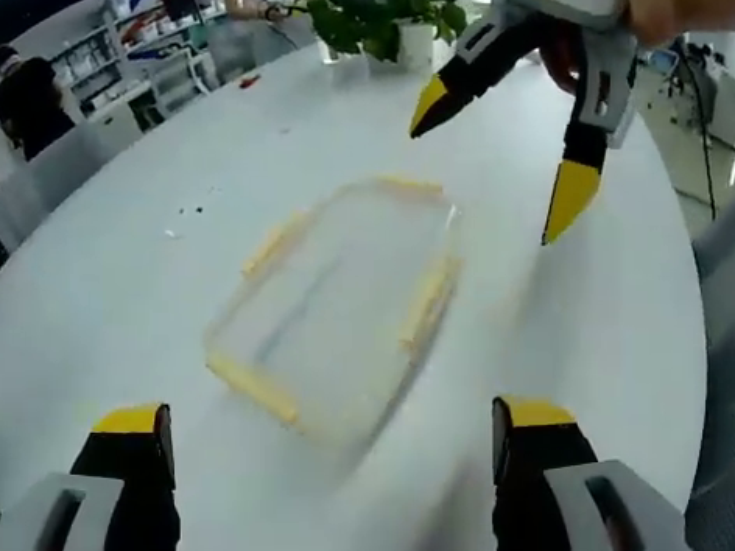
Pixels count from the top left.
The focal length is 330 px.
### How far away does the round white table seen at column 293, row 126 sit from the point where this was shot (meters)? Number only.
0.53

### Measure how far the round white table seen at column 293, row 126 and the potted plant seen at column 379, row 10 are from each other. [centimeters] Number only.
32

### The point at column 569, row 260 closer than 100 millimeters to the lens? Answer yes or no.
No.

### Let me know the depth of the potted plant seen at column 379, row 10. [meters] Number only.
0.51

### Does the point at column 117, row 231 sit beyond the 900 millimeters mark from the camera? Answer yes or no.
No.

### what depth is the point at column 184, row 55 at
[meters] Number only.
2.06

